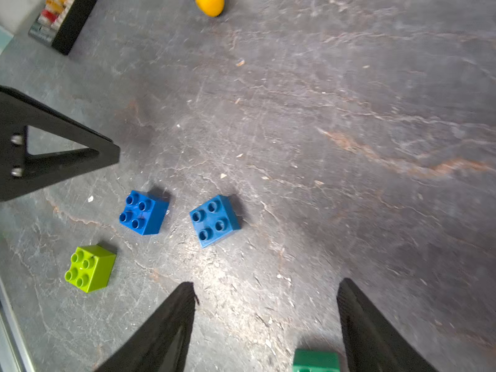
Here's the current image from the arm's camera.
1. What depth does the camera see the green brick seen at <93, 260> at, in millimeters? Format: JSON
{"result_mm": 202}
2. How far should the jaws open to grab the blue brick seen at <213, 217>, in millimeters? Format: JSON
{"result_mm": 36}
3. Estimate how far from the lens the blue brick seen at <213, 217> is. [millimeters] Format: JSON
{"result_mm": 177}
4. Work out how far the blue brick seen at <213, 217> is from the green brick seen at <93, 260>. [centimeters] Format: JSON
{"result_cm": 13.2}
